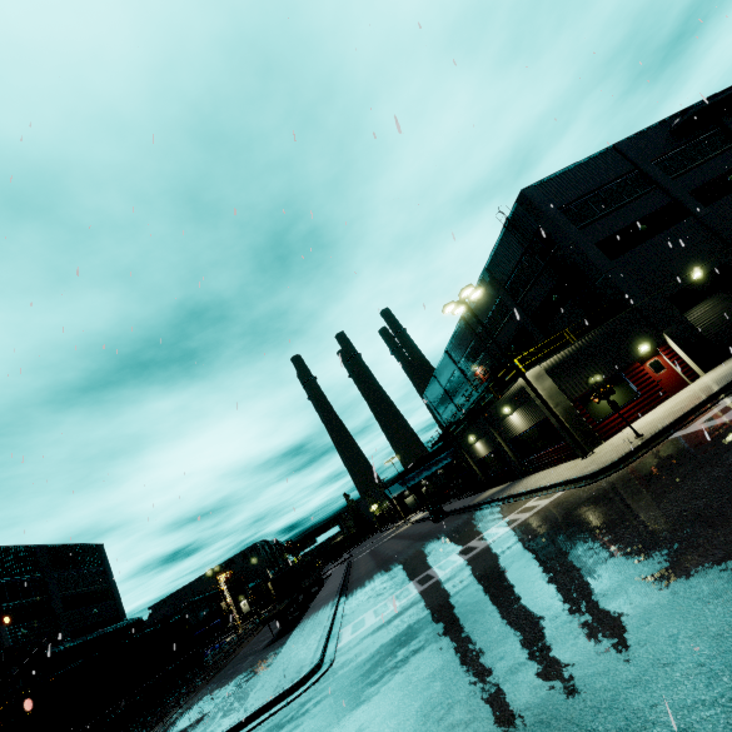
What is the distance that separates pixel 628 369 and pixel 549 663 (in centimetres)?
2017

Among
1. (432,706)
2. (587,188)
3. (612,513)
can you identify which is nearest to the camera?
(432,706)

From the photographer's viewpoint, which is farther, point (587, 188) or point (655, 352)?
point (587, 188)

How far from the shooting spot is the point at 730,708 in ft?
11.4

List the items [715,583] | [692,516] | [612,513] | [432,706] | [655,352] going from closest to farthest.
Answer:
[715,583], [432,706], [692,516], [612,513], [655,352]

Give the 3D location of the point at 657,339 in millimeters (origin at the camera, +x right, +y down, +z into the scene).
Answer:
(15983, -1403, 22523)

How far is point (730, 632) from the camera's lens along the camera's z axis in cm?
427

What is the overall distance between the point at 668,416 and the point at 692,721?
16.0 m

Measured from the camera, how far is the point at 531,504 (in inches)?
697

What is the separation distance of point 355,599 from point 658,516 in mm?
18091

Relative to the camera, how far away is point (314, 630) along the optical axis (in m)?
18.7

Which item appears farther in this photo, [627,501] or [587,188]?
[587,188]

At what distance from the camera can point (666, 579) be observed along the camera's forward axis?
5907 millimetres

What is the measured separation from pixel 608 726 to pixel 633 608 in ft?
7.11

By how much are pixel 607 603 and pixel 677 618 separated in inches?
55.2

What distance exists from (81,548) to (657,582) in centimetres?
4501

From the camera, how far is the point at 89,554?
3648cm

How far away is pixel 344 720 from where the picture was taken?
25.6 feet

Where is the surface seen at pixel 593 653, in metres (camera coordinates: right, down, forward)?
(2.98, 3.78, 5.25)

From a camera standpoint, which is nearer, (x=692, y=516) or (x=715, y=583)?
(x=715, y=583)

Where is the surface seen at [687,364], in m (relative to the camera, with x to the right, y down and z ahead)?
(17.18, -0.03, 21.96)

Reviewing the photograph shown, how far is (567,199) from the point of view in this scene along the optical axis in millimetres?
26429

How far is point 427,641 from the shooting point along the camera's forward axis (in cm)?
928
